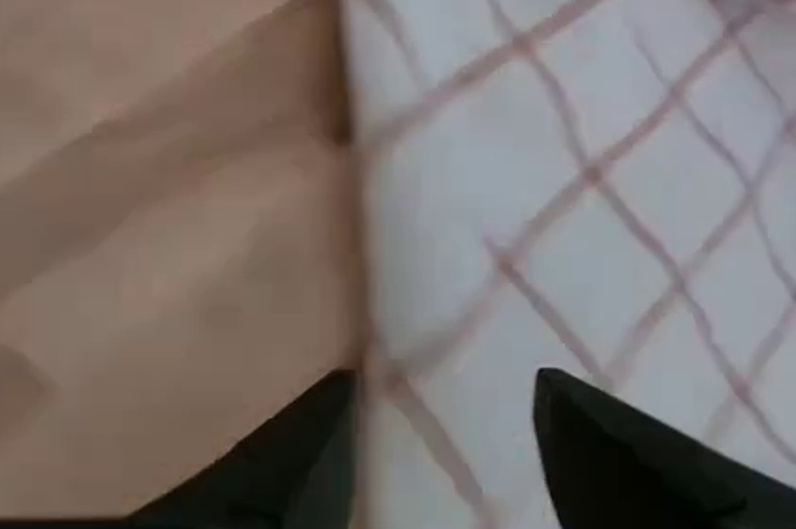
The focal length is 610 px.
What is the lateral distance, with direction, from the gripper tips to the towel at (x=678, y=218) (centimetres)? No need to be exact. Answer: right by 10 cm
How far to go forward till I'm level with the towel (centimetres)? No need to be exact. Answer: ~14 cm
